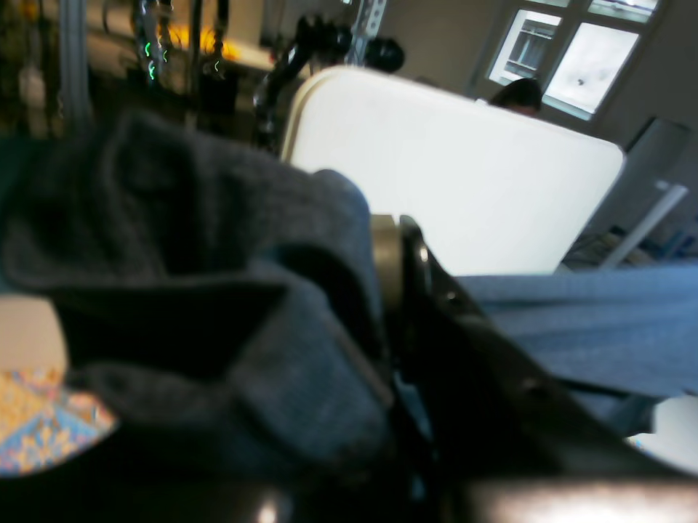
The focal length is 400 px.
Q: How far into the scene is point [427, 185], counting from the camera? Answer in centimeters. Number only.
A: 58.4
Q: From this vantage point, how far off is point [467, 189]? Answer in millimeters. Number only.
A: 622
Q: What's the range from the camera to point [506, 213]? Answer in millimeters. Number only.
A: 701
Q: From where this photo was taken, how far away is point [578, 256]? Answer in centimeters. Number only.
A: 145.5
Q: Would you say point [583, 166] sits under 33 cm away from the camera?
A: No.
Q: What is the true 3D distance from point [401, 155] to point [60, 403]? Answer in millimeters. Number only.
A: 528
